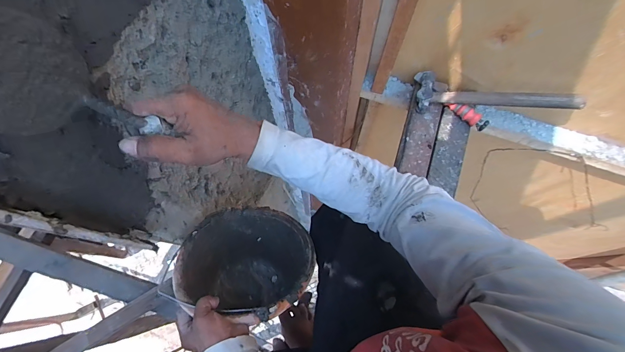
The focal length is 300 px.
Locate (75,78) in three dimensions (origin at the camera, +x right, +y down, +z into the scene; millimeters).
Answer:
(-211, -86, 270)

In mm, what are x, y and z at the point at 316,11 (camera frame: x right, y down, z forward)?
(6, -269, 498)

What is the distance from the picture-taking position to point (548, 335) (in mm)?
201

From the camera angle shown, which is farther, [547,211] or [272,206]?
[547,211]

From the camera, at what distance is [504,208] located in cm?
138.4

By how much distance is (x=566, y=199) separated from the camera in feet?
3.501

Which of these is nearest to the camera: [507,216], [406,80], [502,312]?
[502,312]

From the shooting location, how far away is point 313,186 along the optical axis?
0.383 meters

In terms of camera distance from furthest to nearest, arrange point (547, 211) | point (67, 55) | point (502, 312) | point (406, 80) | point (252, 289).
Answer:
point (547, 211)
point (406, 80)
point (252, 289)
point (67, 55)
point (502, 312)

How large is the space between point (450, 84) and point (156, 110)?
28.18 inches

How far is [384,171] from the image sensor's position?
39.0 centimetres

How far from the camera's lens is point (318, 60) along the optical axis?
0.601 metres

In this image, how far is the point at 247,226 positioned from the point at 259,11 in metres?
0.433

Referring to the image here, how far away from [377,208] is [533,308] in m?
0.197

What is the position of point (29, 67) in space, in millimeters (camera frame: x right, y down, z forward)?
(-217, -83, 233)

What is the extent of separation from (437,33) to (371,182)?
0.454m

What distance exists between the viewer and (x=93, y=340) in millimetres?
721

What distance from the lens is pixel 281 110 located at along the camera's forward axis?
2.796 feet

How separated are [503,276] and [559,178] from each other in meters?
0.963

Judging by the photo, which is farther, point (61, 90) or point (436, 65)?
point (436, 65)

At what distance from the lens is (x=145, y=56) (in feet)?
1.322

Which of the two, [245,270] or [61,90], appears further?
[245,270]

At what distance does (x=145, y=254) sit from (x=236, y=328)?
2487mm
